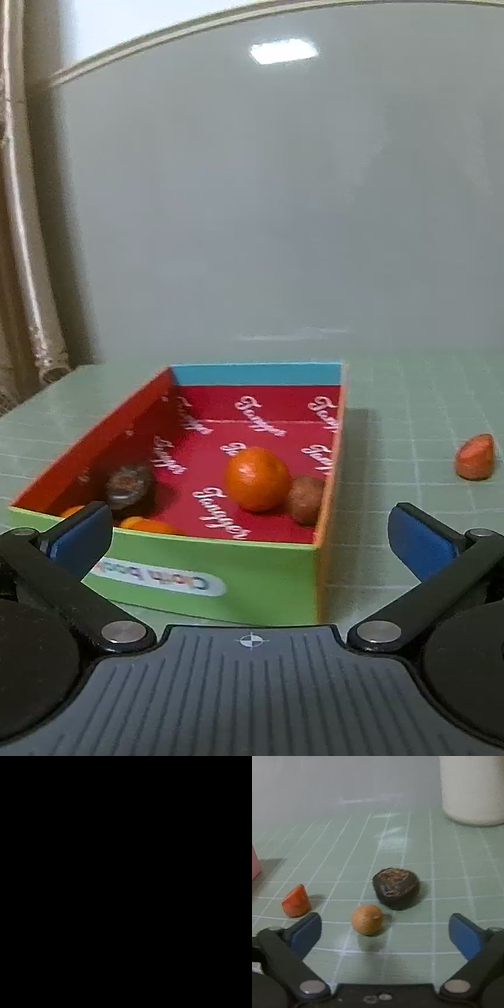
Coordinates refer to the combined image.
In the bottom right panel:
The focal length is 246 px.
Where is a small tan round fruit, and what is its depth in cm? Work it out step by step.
Location: (367, 920)
Edge pixels: (350, 918), (384, 922)
Size in pixels = √((384 - 350)² + (922 - 918)²) = 34 px
Real size ≈ 2.9 cm
Depth = focal length · real size / size in pixels = 246 · 2.9 / 34 = 21.0 cm
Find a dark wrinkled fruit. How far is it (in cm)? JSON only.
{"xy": [396, 888], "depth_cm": 22.5}
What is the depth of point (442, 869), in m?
0.283
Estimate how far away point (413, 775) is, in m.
0.475
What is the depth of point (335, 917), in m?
0.234
